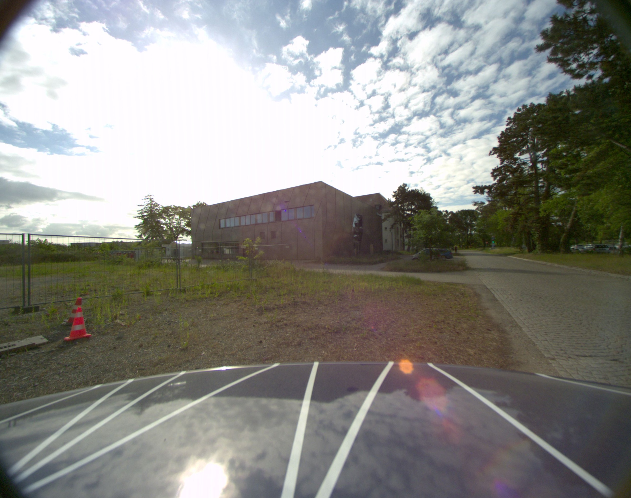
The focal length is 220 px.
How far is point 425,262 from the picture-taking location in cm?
1533

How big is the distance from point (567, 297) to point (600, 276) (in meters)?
7.50

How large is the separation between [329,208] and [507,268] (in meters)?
19.6

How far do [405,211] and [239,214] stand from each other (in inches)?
1521

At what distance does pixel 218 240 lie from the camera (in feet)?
129

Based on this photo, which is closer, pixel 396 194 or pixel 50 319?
pixel 50 319

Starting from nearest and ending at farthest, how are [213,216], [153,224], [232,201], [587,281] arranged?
[587,281], [232,201], [213,216], [153,224]

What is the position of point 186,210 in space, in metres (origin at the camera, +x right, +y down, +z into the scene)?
(-46.08, -14.39, 78.26)

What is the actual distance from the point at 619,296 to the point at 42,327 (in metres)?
15.1

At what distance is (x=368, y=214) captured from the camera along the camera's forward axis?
42843 millimetres

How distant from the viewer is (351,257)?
77.7 ft

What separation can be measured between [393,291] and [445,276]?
572 cm

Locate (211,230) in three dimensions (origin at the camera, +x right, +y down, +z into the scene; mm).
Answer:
(-19319, -3844, 40519)

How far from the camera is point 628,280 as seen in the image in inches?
385

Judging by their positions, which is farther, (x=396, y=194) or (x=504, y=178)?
(x=396, y=194)

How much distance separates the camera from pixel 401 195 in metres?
53.9

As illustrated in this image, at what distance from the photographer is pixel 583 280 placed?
9.57 metres

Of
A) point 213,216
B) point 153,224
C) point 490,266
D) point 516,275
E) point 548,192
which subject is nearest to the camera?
point 516,275

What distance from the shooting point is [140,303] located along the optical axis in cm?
688

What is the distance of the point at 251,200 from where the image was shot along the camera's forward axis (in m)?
34.6

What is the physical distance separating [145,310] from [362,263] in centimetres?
1696

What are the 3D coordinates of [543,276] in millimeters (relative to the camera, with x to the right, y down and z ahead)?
(11224, 1248, 10977)

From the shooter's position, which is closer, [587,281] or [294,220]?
[587,281]
